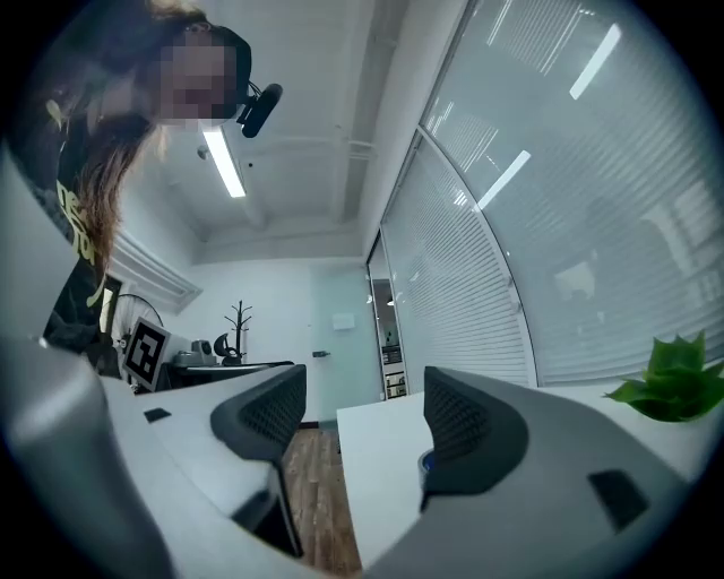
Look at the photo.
Measured from the camera, the closer of the spot at pixel 299,267 and the spot at pixel 415,441 is the spot at pixel 415,441.
The z-distance from the camera to the spot at pixel 363,273 is 2.7m.
The distance from the camera to the spot at pixel 432,307 is 1.0m.
From the lens, the spot at pixel 243,283 is about 2.3m away.
The camera sees the spot at pixel 423,199 at a depth of 1.0m.
